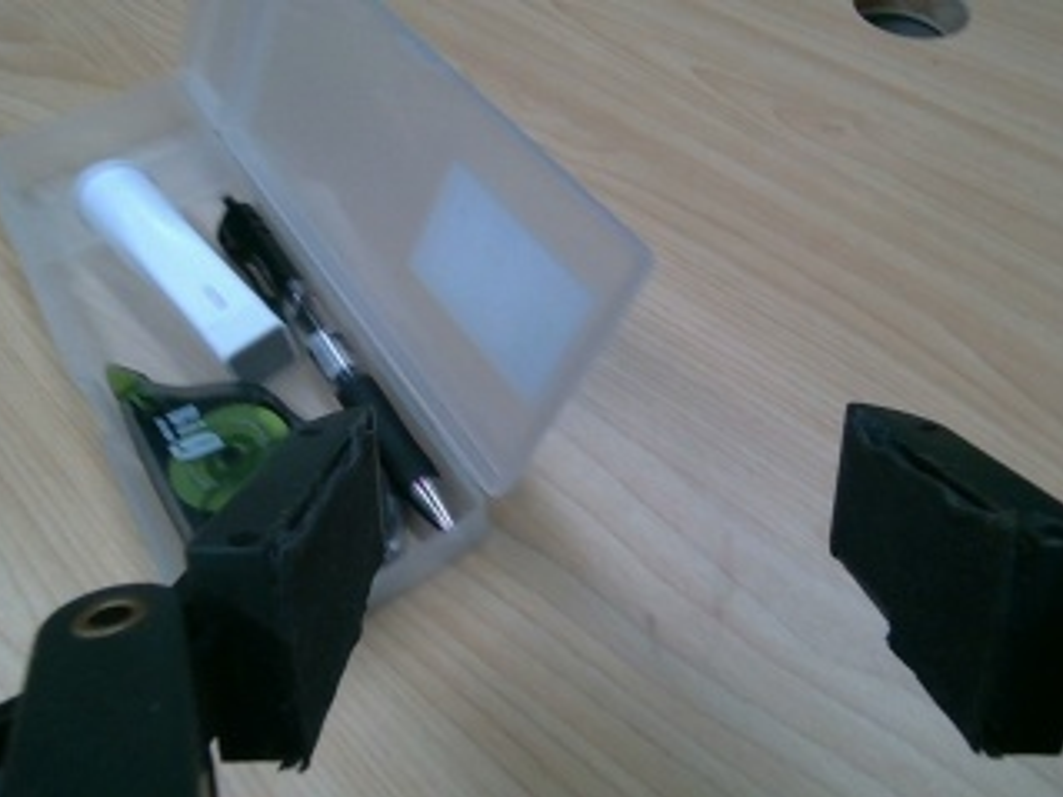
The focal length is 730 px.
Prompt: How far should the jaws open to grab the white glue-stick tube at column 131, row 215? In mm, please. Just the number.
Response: 20

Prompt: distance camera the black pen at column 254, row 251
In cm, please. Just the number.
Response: 23.0

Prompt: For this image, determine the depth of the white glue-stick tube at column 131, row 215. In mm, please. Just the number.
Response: 224

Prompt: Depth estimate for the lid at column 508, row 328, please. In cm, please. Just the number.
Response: 21.9

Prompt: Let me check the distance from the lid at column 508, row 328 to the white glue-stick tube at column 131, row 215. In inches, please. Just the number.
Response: 4.8

